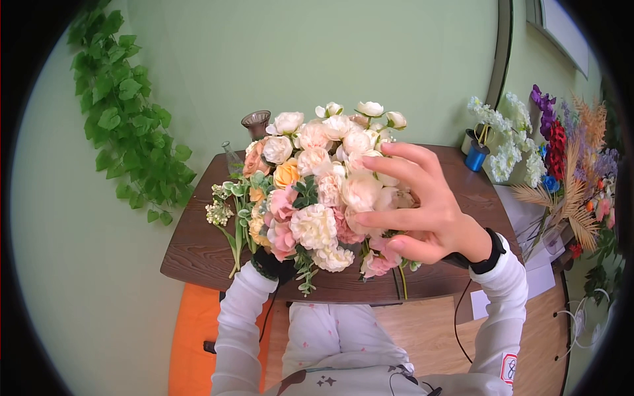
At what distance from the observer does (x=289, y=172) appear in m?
0.236

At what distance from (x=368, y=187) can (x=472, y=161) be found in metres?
0.699

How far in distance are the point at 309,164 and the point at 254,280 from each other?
0.743ft

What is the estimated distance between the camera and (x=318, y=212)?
186 mm

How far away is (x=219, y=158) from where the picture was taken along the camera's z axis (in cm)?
84.1

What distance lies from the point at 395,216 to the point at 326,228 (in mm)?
62

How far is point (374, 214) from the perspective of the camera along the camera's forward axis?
17.3 centimetres

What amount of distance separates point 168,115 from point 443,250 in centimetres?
77.5

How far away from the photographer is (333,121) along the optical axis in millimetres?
231

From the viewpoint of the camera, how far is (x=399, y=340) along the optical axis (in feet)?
2.910

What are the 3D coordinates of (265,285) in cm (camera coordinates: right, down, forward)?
(-9.7, 13.7, 33.0)

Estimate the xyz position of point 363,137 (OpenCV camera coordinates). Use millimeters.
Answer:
(51, -84, 230)

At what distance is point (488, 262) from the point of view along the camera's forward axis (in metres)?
0.183

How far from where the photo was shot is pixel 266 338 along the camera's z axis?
946 millimetres

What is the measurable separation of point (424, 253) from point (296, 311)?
0.534 m

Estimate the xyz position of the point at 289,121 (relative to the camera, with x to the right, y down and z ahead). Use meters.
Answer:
(-0.038, -0.103, 0.226)

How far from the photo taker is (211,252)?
20.64 inches
